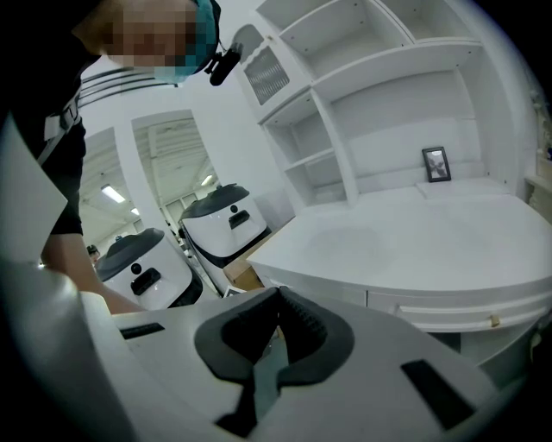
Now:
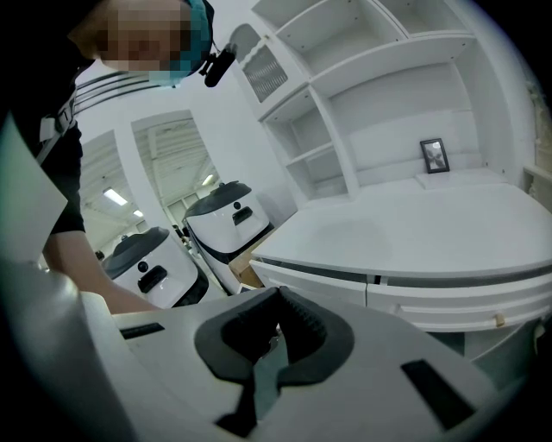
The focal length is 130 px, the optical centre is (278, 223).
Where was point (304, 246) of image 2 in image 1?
[301, 255]
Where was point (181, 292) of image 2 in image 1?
[175, 295]
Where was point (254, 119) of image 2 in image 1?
[254, 122]
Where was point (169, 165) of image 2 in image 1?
[168, 164]
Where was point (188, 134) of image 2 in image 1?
[188, 134]
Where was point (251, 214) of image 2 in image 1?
[248, 218]
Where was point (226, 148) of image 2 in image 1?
[225, 149]
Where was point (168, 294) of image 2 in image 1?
[161, 297]
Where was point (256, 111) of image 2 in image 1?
[257, 114]
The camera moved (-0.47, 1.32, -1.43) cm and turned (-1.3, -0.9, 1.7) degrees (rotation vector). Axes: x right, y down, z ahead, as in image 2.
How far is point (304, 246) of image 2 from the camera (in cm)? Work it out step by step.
Same point in image 1: (301, 255)
Lens distortion: small
Corrected for the turn = (301, 255) rotated by (1.3, 0.9, -1.7) degrees = (304, 251)
Parallax in y = 251 - 246 = 5 px, too small to triangulate
Depth ≈ 39.2 cm
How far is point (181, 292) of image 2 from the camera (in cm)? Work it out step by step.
Same point in image 1: (175, 295)
Lens distortion: too large to triangulate
Depth ≈ 60.4 cm
